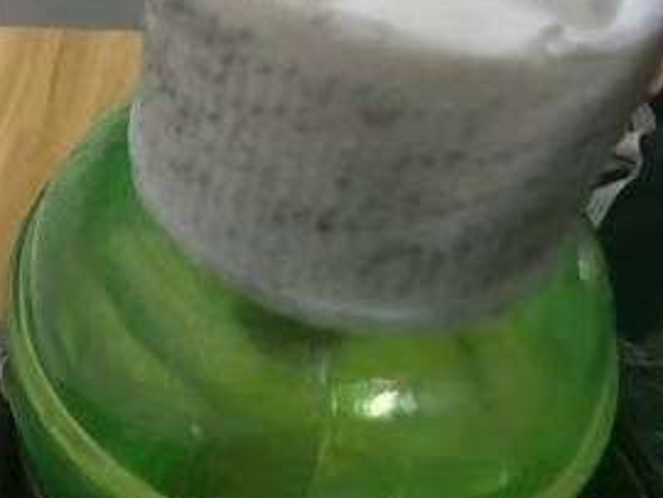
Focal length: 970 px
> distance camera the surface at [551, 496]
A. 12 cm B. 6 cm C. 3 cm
B.
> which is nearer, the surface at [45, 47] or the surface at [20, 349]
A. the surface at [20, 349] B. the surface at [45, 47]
A.
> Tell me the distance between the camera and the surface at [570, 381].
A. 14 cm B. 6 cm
B.
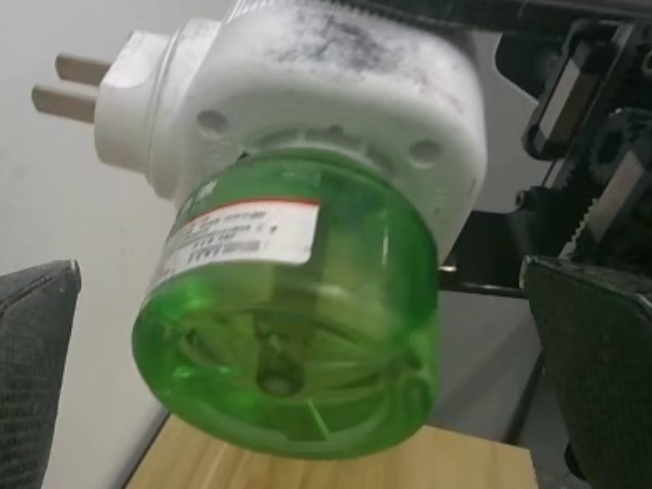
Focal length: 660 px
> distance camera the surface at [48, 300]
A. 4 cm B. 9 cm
B.
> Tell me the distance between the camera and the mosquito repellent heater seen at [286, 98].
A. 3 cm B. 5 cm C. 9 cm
C.
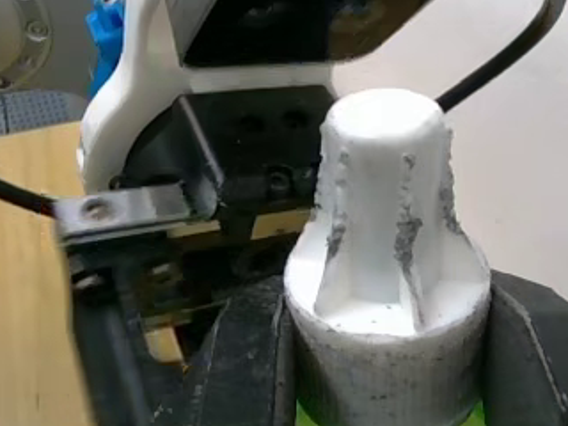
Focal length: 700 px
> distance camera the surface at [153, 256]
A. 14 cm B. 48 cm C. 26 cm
A.
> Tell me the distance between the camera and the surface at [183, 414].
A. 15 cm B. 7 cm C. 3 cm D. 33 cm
B.
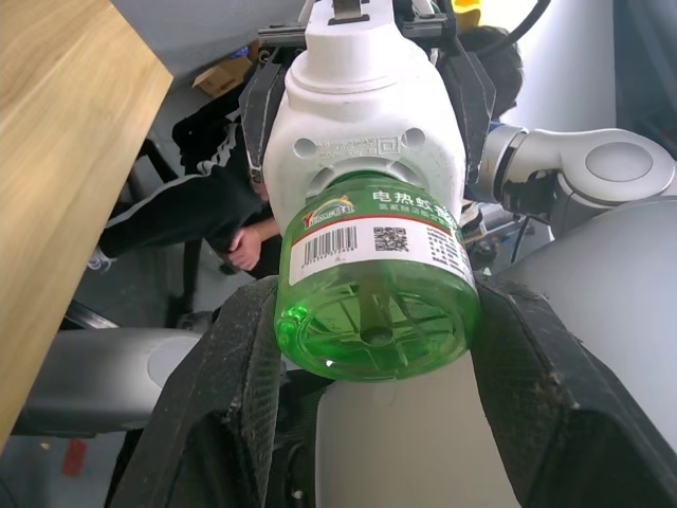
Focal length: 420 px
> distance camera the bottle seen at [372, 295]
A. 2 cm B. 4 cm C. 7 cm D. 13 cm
C.
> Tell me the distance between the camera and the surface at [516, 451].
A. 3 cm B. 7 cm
B.
